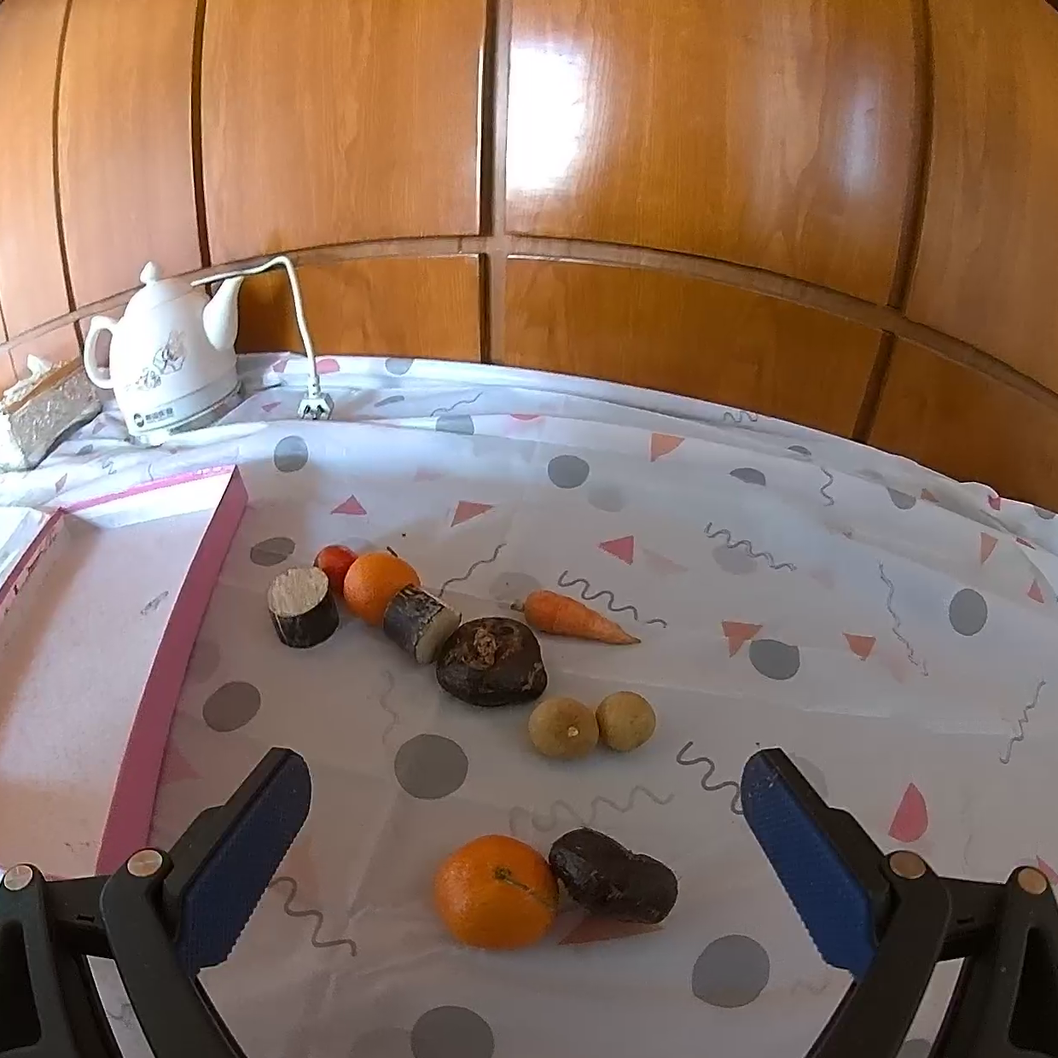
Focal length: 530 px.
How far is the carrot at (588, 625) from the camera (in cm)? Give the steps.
True size ≈ 6.4 cm
Endpoints: (522, 603), (637, 643)
Size in pixels = √((637 - 522)² + (643 - 603)²) = 122 px
Distance = focal length · true size / size in pixels = 530 · 6.4 / 122 = 27.8 cm
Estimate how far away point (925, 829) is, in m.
0.179
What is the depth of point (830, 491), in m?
0.351
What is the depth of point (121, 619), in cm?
25.4
